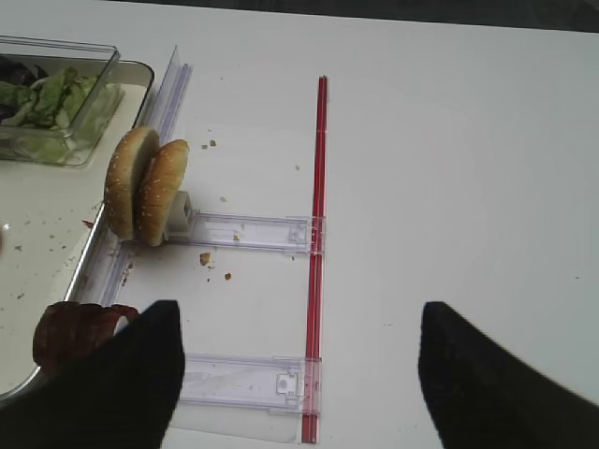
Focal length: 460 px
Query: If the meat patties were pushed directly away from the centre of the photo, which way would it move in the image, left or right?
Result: Left.
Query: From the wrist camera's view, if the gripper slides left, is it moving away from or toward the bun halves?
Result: Toward.
